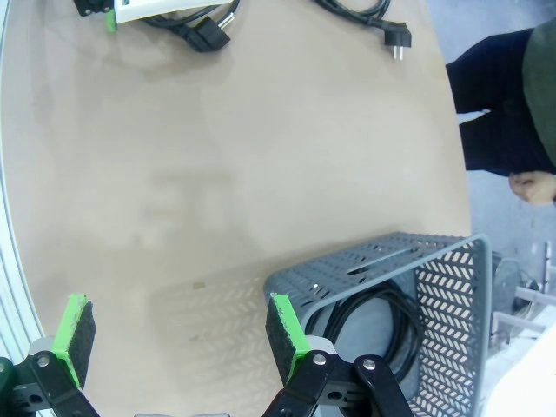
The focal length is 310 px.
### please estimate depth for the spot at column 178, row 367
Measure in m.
0.309m

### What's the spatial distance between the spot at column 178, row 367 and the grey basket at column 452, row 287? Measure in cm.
32.8cm

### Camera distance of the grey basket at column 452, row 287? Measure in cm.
33.0cm

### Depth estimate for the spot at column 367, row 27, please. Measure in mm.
345mm

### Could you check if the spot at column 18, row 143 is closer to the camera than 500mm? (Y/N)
Y

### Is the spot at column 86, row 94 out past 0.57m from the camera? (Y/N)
N

